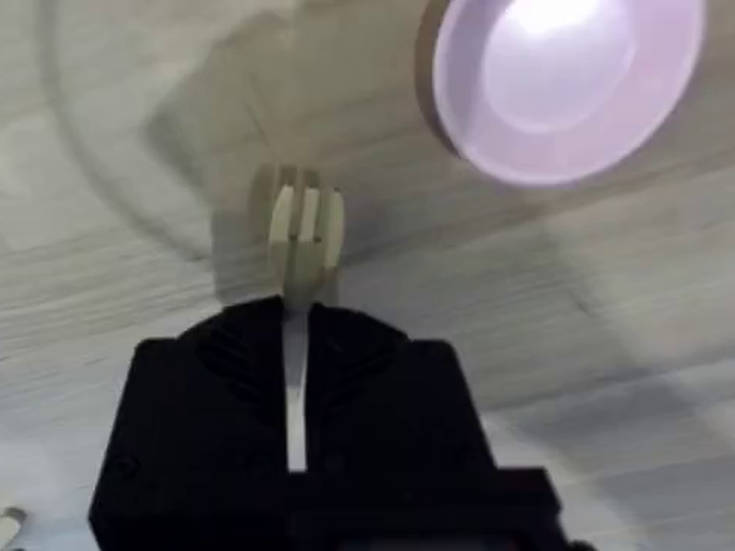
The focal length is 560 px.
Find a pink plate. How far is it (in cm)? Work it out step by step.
Pixel: (564, 80)
Edges: (432, 92), (683, 92)
Span in pixels = 683 - 432 = 251 px
Physical span ≈ 7.9 cm
Depth = focal length × physical span / span in pixels = 560 × 7.9 / 251 = 17.6 cm
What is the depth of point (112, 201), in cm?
21.0
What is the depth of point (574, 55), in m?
0.18
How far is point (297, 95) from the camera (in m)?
0.19
